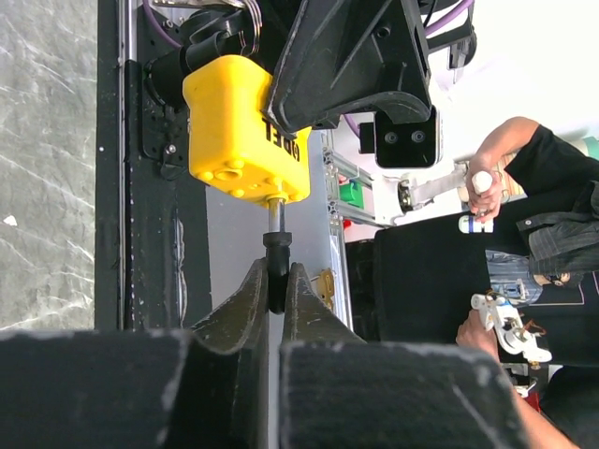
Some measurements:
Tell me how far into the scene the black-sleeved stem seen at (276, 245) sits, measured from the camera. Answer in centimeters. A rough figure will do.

13 cm

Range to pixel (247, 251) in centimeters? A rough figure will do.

57 cm

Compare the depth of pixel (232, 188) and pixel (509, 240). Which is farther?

pixel (509, 240)

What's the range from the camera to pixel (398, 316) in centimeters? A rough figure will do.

94 cm

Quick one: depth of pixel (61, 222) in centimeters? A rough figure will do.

34 cm

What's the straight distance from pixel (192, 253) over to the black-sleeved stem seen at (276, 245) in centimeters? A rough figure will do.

36 cm

